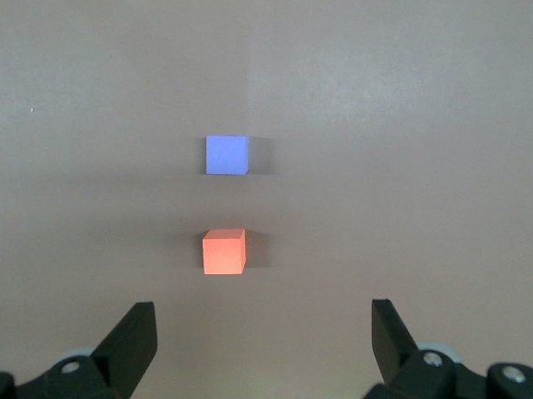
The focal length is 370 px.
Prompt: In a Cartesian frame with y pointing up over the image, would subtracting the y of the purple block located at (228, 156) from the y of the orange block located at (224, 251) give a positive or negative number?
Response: negative

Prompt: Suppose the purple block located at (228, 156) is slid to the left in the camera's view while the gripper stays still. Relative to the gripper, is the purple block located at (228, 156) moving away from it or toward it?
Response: away from it

